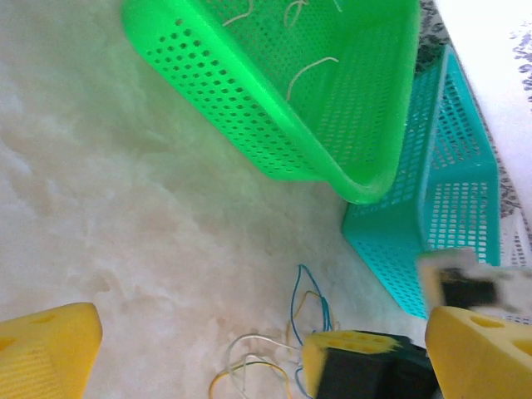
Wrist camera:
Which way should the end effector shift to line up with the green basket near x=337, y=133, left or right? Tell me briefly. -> Right.
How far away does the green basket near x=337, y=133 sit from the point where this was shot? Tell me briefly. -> Around 331mm.
